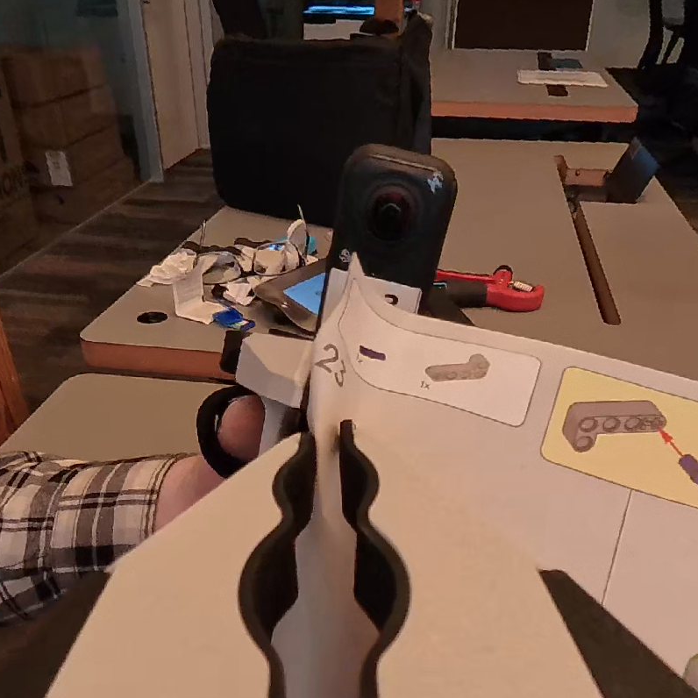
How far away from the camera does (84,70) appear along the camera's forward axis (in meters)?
3.97

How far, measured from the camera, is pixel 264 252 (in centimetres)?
94.5

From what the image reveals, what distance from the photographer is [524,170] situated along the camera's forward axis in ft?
4.92

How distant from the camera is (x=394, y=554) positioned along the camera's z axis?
0.10 metres

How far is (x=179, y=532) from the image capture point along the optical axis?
0.10 m

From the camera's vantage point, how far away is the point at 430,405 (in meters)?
0.15

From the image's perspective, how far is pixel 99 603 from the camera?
0.08 meters
